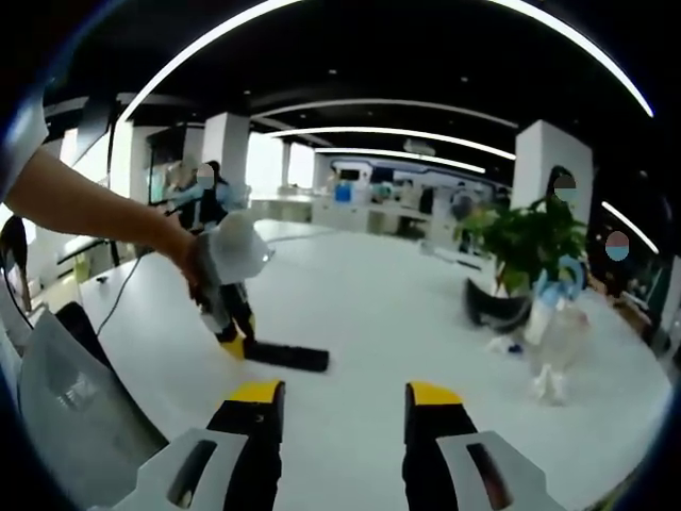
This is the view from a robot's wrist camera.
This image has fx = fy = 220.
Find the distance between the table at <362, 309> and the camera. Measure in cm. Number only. 47
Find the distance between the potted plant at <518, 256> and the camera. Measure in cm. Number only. 38
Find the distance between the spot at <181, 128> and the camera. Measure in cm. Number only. 124
